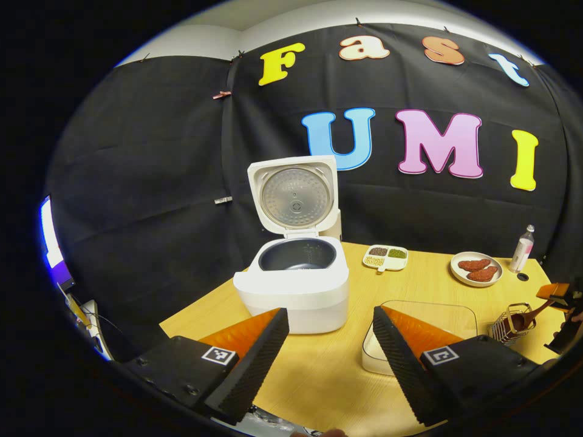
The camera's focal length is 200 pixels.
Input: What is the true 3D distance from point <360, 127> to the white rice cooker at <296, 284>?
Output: 71.7 cm
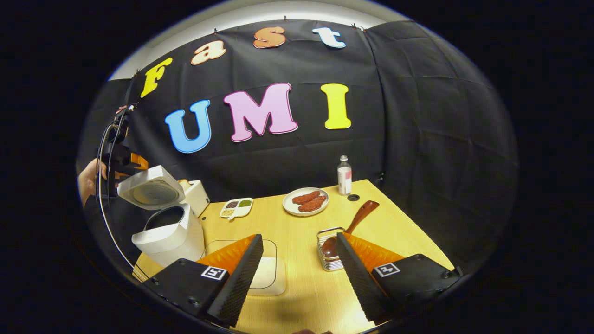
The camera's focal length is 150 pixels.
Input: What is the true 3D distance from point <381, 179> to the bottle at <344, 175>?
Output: 60.4 cm
